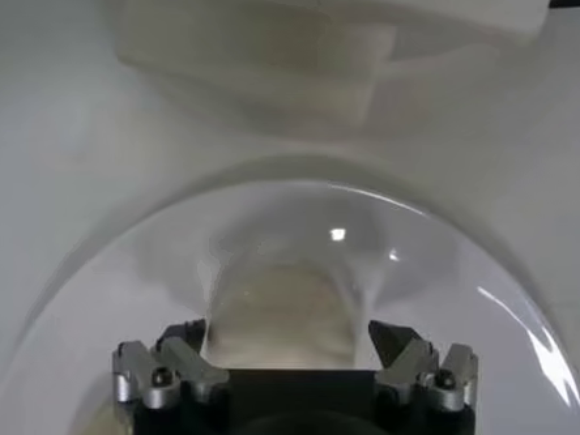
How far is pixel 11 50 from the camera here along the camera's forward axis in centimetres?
26.3

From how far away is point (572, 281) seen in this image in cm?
26.9

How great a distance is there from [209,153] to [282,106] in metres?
0.054

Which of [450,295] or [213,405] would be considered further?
[450,295]

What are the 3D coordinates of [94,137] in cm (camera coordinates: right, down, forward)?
(-11.9, -4.8, 25.8)

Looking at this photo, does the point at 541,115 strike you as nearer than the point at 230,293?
No

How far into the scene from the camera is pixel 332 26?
0.281 meters

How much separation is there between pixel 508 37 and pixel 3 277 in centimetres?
34.9

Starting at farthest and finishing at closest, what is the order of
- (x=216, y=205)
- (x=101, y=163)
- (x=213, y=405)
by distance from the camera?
(x=101, y=163), (x=216, y=205), (x=213, y=405)

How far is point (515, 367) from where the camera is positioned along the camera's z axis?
25.0 cm

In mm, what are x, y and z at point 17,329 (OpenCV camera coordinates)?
(-153, 63, 232)

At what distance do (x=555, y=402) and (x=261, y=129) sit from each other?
233 millimetres

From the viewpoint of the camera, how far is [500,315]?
0.253 metres

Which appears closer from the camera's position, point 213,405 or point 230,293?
point 213,405

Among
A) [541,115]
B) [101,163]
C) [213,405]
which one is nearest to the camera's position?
[213,405]

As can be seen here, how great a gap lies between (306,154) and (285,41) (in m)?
0.075

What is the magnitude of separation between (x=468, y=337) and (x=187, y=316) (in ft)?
0.527

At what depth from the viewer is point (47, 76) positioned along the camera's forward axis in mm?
262

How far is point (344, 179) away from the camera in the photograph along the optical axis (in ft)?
0.876

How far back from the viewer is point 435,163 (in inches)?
10.83

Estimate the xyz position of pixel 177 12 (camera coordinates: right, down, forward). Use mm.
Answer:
(-72, -130, 275)

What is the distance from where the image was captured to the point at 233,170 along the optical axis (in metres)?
0.262

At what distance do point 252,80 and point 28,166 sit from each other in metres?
0.145
